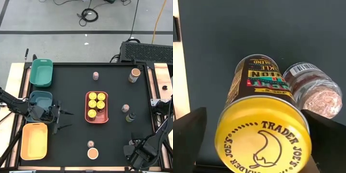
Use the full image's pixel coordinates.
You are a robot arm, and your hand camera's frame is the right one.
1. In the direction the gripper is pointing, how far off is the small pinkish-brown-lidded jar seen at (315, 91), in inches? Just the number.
0.7
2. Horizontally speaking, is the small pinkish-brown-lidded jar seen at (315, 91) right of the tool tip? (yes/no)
yes
